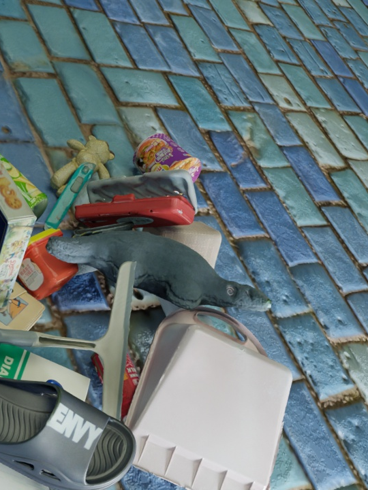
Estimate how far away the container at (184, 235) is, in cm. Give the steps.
Opposite edges: (144, 229), (214, 267)
Physical span: about 13.8 cm
Span in the image = sqrt((214 - 144)^2 + (267 - 229)^2) = 80 px
Focal length: about 630 px
Distance from the camera = focal length * physical span / span in the image = 630 * 13.8 / 80 = 108.7 cm
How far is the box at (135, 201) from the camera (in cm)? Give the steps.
Opposite edges: (74, 206), (195, 197)
Physical span: about 20.1 cm
Span in the image = sqrt((195 - 74)^2 + (206 - 197)^2) = 121 px
Distance from the camera = focal length * physical span / span in the image = 630 * 20.1 / 121 = 104.7 cm
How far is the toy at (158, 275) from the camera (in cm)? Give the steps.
Opposite edges: (48, 240), (270, 308)
Physical span: about 35.5 cm
Span in the image = sqrt((270 - 48)^2 + (308 - 240)^2) = 232 px
Distance from the camera = focal length * physical span / span in the image = 630 * 35.5 / 232 = 96.4 cm
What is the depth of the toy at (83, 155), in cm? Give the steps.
Opposite edges: (51, 176), (114, 155)
Physical span: about 12.1 cm
Span in the image = sqrt((114 - 51)^2 + (176 - 155)^2) = 66 px
Distance from the camera = focal length * physical span / span in the image = 630 * 12.1 / 66 = 115.5 cm
